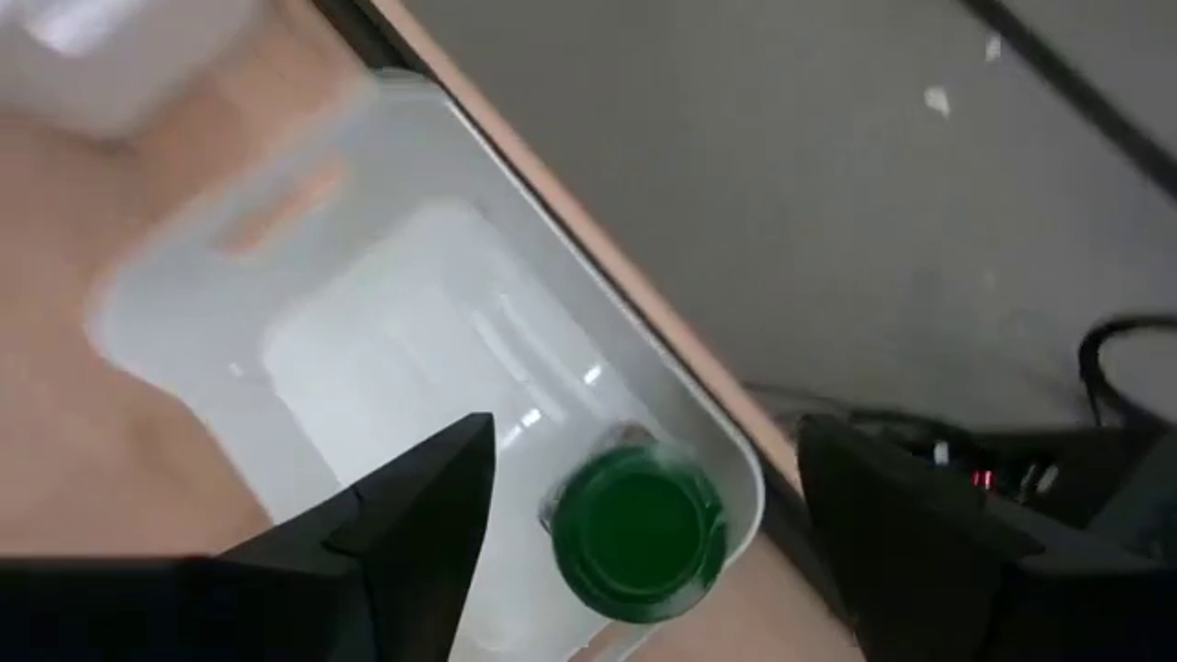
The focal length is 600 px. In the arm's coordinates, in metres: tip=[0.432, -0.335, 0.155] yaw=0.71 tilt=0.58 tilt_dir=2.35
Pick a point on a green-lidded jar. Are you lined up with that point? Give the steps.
Green-lidded jar: pixel (639, 525)
Going straight down, the gripper lands at: (638, 445)
Error right in the image ≈ 0.000 m
Error up in the image ≈ -0.020 m
Image right, in the arm's axes = (cos(yaw), sin(yaw)) = (cos(0.71), sin(0.71)) = (0.758, 0.652)
Image up, in the arm's axes = (-sin(yaw), cos(yaw)) = (-0.652, 0.758)
Move = error right * image right + error up * image up = 0.000 * (0.758, 0.652) + (-0.020) * (-0.652, 0.758) = (0.013, -0.015) m
Target = tip + move = (0.432, -0.335) + (0.013, -0.015) = (0.445, -0.350) m
Distance to move = sqrt(0.013^2 + (-0.015)^2) = 0.01985 m
Lined up (within 0.02 m)? 0.01985 < 0.02, so yes
